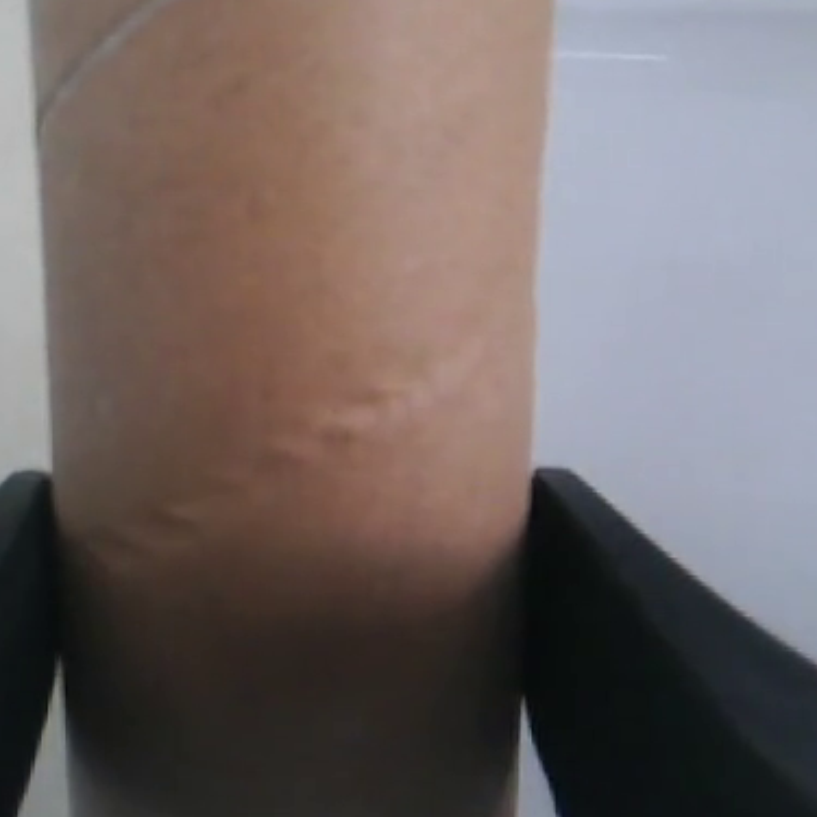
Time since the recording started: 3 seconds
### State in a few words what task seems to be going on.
Gripping a brown cylindrical object

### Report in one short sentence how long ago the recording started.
The recording started 3 seconds ago.

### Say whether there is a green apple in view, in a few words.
No, there isn't one.

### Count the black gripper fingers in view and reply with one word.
Two

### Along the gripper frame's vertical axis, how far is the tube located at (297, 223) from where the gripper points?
Up 4.7 centimeters.

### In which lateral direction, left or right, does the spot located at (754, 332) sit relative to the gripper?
Right.

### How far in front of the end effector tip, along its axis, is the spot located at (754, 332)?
6.1 centimeters.

